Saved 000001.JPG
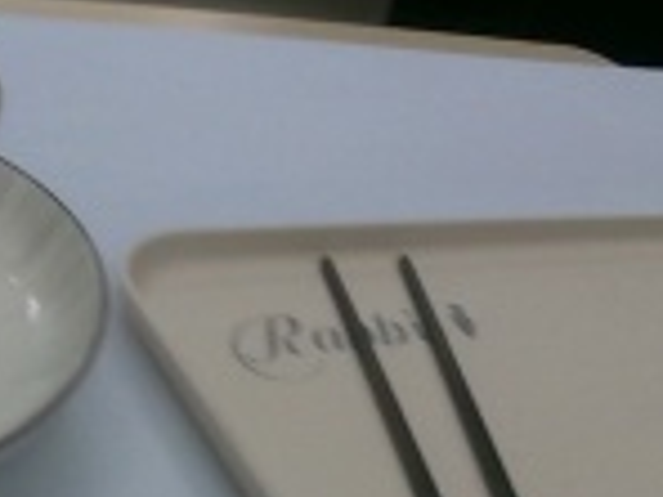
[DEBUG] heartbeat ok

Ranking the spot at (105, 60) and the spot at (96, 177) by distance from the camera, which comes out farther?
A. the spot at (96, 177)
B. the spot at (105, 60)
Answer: B
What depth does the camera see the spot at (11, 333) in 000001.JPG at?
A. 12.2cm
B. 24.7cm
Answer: B
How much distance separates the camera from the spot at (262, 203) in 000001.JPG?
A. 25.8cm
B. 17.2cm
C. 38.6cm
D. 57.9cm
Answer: C
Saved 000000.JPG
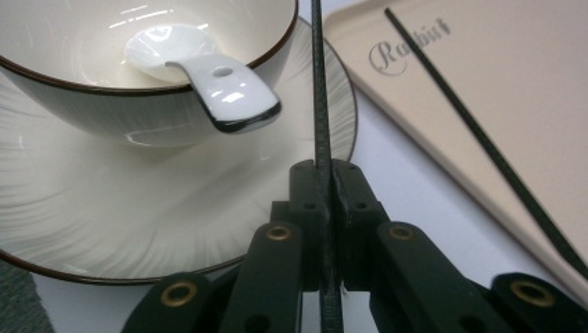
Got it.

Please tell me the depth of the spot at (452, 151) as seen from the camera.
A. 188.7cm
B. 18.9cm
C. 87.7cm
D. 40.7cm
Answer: B
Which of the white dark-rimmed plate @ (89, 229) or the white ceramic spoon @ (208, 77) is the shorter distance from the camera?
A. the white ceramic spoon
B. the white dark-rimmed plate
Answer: A
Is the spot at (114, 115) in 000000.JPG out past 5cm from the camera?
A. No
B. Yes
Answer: B
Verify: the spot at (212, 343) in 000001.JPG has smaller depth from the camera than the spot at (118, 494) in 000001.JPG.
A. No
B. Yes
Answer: A
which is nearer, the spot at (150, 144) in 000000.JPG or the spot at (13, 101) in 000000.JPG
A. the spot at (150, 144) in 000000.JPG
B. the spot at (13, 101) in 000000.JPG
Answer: A
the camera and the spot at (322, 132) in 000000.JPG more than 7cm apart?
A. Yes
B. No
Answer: A
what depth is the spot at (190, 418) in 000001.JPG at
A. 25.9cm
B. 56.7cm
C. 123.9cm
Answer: A
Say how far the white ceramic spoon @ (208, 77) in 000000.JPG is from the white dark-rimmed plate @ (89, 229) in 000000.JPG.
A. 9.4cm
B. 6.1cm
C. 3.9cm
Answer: A
